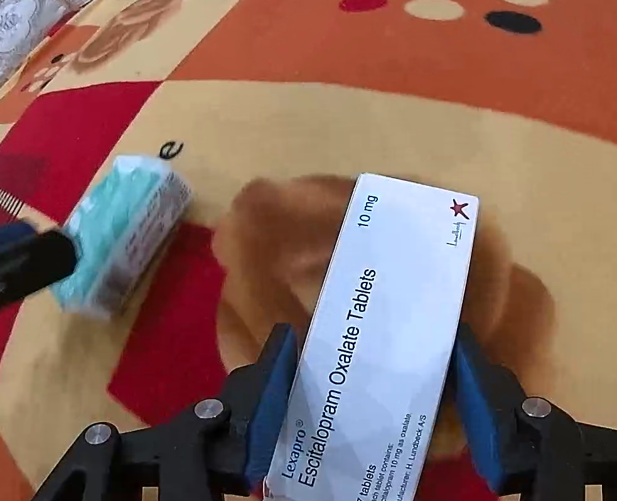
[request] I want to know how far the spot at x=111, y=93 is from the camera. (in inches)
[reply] Somewhere near 10 in.
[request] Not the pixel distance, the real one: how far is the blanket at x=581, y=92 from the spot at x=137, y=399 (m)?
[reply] It comes to 0.25 m.
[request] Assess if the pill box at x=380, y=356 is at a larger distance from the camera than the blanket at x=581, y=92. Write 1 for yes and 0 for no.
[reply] 0
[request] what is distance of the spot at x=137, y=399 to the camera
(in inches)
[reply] Its depth is about 6 in.
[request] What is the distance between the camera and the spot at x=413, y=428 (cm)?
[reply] Maybe 9 cm.
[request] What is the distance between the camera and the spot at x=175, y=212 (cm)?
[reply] Maybe 16 cm.
